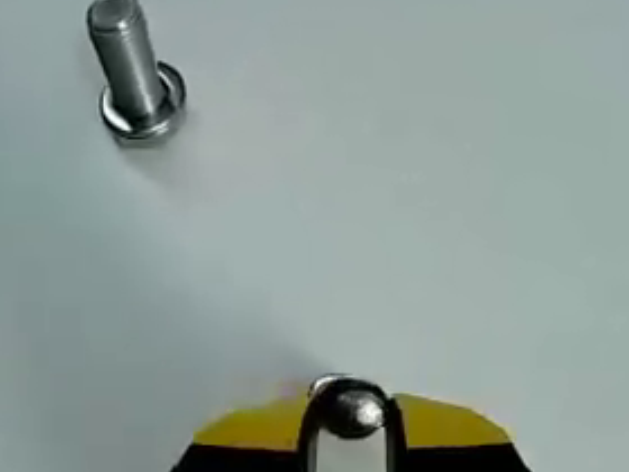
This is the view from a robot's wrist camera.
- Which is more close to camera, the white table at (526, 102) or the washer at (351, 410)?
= washer
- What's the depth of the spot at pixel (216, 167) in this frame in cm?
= 18.6
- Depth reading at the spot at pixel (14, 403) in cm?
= 14.6
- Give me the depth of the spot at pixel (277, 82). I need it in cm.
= 20.2
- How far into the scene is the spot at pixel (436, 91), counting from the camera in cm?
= 20.9
